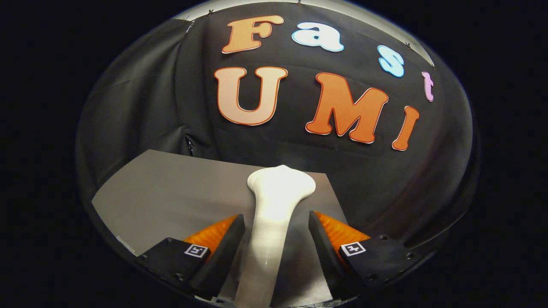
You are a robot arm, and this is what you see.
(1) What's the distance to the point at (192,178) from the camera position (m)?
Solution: The point at (192,178) has a depth from the camera of 0.229 m.
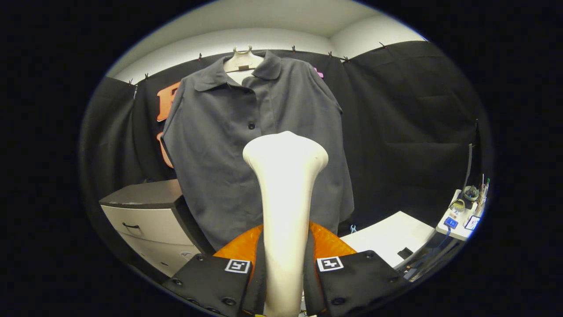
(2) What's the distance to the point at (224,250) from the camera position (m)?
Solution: The point at (224,250) has a depth from the camera of 0.080 m.
